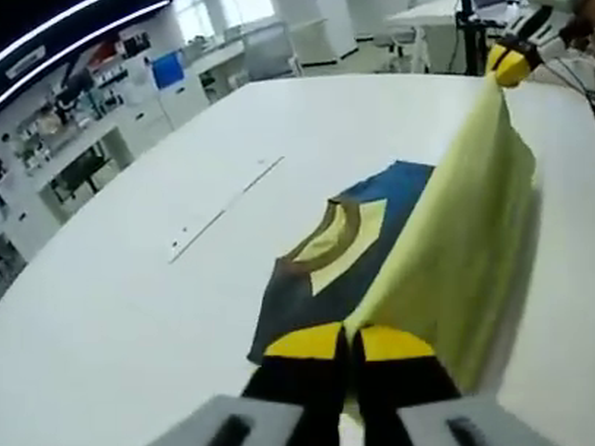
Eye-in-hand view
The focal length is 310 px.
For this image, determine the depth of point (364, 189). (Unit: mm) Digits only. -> 432
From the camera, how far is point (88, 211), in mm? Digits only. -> 782
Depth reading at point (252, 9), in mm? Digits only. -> 4853
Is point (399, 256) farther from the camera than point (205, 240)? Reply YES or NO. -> NO
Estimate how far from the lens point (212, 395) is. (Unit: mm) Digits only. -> 279
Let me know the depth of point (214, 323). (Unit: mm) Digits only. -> 351
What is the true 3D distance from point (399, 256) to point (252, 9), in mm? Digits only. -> 6305
